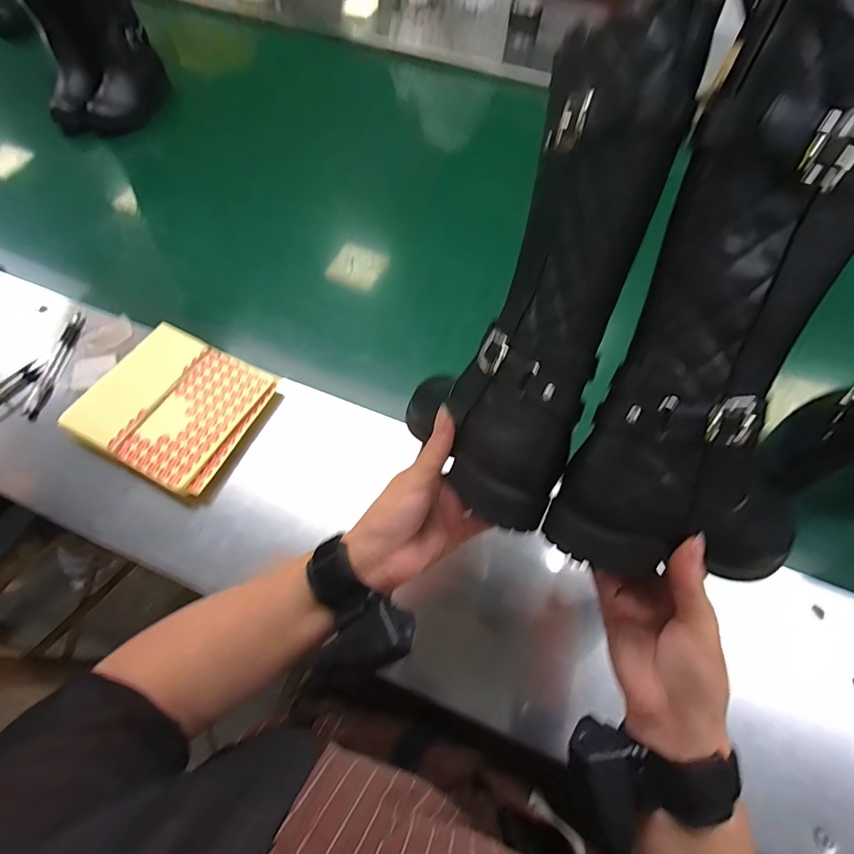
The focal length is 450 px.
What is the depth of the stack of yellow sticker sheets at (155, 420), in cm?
50.9
